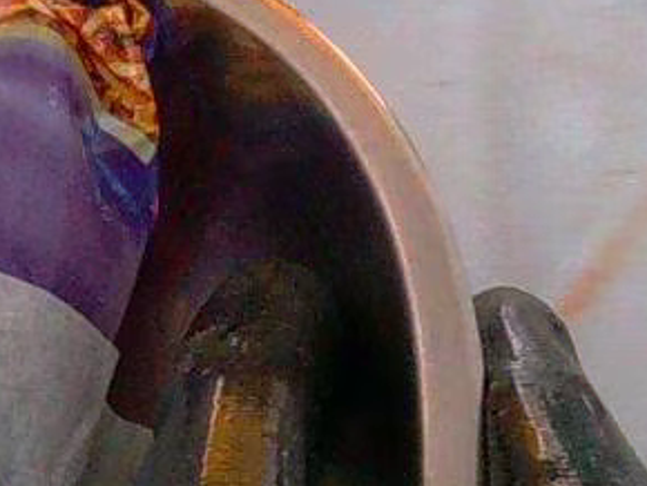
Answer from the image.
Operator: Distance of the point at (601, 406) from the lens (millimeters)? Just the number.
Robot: 78
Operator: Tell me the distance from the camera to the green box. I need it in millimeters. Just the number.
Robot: green box not visible
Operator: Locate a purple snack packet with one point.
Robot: (7, 203)
